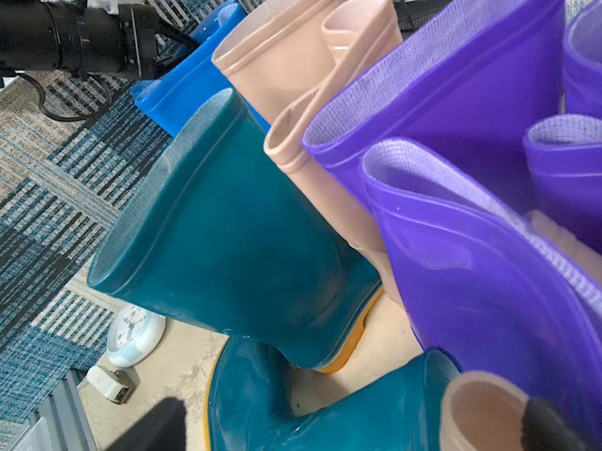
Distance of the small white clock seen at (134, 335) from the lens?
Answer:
~0.608 m
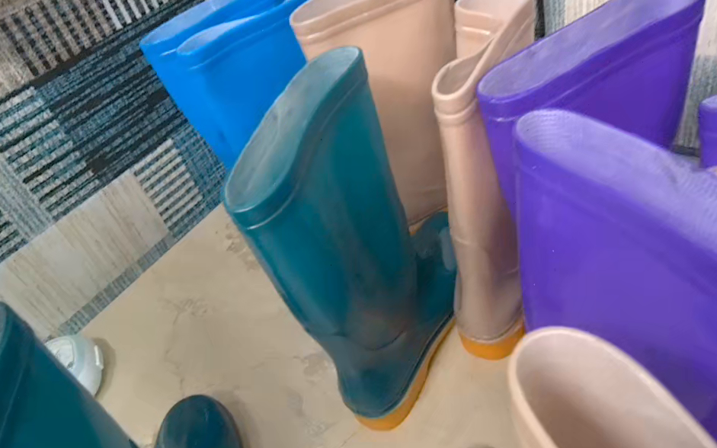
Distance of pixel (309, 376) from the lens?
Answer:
~0.524 m
